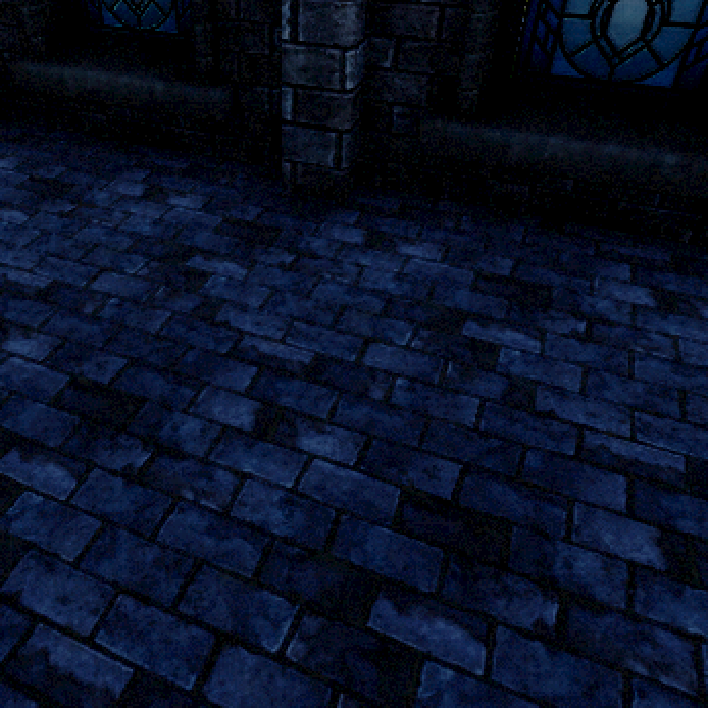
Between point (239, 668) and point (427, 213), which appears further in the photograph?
point (427, 213)

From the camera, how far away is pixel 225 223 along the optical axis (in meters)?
3.81

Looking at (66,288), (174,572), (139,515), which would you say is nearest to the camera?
(174,572)

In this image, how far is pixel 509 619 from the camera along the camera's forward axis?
7.18ft

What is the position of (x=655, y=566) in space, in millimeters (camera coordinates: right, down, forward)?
(963, 679, 2380)

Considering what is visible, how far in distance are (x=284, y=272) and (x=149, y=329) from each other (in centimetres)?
81

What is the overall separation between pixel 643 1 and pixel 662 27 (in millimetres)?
168

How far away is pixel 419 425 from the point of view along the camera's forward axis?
275 centimetres

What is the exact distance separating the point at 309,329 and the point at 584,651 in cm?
167

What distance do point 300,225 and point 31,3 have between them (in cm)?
246

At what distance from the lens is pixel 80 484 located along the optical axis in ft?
7.83

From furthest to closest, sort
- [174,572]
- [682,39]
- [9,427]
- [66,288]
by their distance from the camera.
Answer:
[682,39] → [66,288] → [9,427] → [174,572]

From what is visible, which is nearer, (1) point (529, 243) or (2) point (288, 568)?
(2) point (288, 568)

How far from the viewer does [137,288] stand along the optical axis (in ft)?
10.8

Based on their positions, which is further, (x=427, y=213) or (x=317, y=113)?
(x=427, y=213)

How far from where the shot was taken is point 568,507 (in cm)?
252

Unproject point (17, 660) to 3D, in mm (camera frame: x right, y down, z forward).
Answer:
(-1018, 912, 1920)

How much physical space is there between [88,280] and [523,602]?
8.22 feet

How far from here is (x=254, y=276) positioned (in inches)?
135

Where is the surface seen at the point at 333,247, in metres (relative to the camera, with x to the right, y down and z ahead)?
(-0.14, -0.61, 3.68)

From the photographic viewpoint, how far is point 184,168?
432 cm

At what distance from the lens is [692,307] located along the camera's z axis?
3468 millimetres

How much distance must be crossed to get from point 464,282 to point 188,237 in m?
1.57
